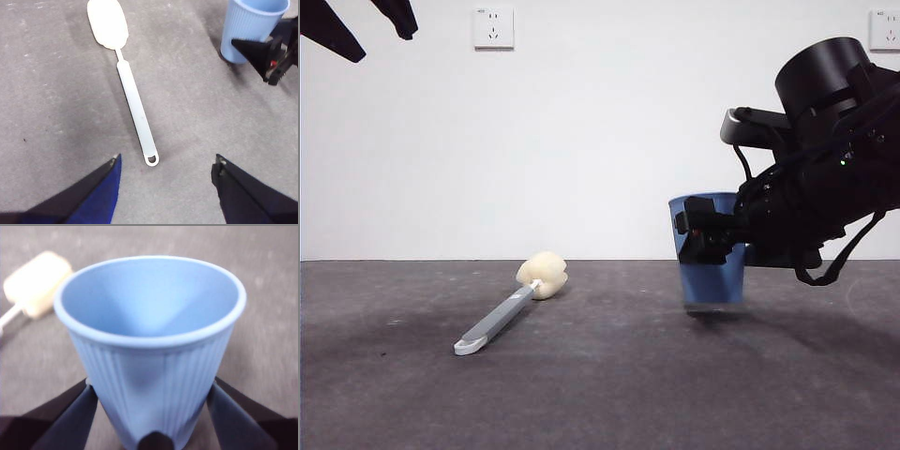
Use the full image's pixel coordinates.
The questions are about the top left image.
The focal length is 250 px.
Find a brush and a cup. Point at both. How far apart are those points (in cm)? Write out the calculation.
Brush: at (134, 98), depth ≈ 36.8 cm
Cup: at (252, 18), depth ≈ 34.5 cm
Offset across the image ≈ 19.8 cm
Depth offset = 36.8 − 34.5 = 2.3 cm
Straight-line distance = √(offset across the image² + depth offset²) = √(19.8² + 2.3²) = 19.9 cm
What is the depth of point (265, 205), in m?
0.081
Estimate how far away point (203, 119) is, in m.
0.395
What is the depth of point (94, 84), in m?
0.388
